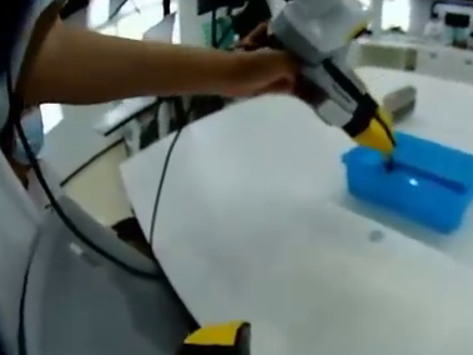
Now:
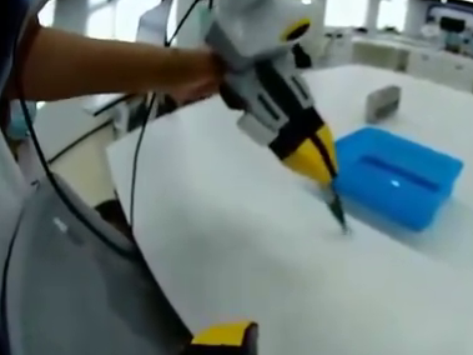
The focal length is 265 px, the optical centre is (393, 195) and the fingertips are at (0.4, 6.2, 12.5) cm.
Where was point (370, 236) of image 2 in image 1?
[395, 240]
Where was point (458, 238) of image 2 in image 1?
out of view
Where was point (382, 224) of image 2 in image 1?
[408, 227]
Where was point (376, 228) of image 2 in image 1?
[401, 231]
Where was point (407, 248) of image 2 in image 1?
[432, 249]
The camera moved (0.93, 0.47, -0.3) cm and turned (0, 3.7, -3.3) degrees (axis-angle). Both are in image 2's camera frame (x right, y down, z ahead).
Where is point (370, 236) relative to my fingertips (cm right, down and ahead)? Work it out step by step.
Match in image 1: (395, 240)
Lens distortion: small
Without the rotation = (395, 240) rotated by (0, -3.7, 3.3) degrees = (375, 240)
Disparity in x = 375 − 370 = 5 px, too small to triangulate
Estimated depth ≈ 29.5 cm
Right of the camera = (x − centre x) × depth ÷ focal length = (370 − 393) × 29.5 ÷ 265 = -2.6 cm
Down from the camera = (y − centre y) × depth ÷ focal length = (236 − 195) × 29.5 ÷ 265 = 4.6 cm
Offset = (right, down, depth) − fingertips = (-2.6, 4.6, 29.5) − (0.4, 6.2, 12.5) = (-3.0, -1.6, 17.0) cm
If I closed now, would that point be between the fingertips? no
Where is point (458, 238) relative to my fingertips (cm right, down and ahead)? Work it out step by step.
Match in image 1: out of view, so can't triangulate
Estimated depth ≈ 31.4 cm
Right of the camera ≈ 8.0 cm
Down from the camera ≈ 5.2 cm
Offset = (right, down, depth) − fingertips = (8.0, 5.2, 31.4) − (0.4, 6.2, 12.5) = (7.6, -1.0, 18.9) cm
If I closed now, would that point be between the fingertips? no
